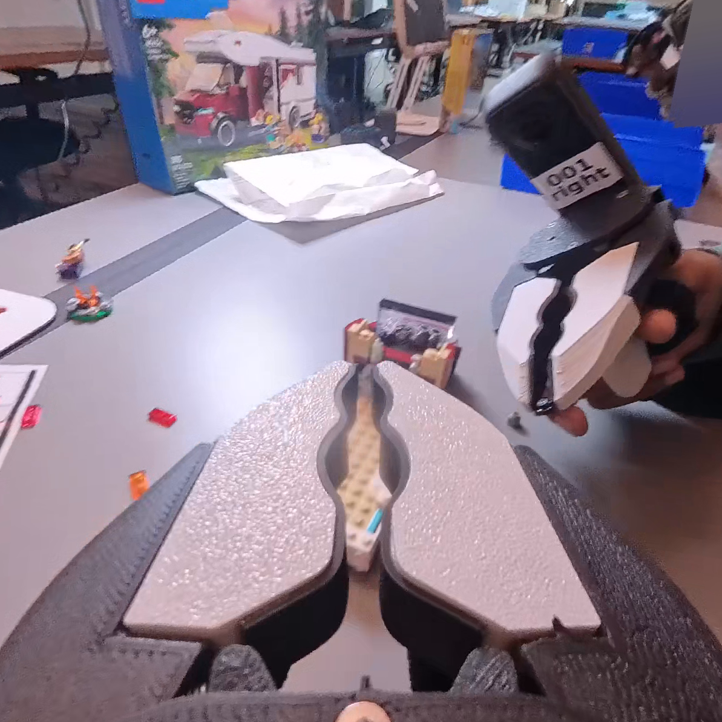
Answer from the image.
Between the spot at column 566, row 336 and the spot at column 445, row 531, what's closest to the camera?
the spot at column 445, row 531

Which one is more distant from the lens: the spot at column 529, row 301 or the spot at column 218, row 77?
the spot at column 218, row 77

Seen from the camera, which is farther off, the spot at column 661, row 497 or the spot at column 5, row 31?
the spot at column 5, row 31

Please compute the straight-line distance between the spot at column 661, row 497 and the spot at column 566, row 336. No need to be exact. Write numbers in words.
one hundred twenty-nine millimetres

Depth estimate for the spot at column 387, row 39, please. No need to be exact. Write numbers in words.
three thousand seven hundred sixty-five millimetres

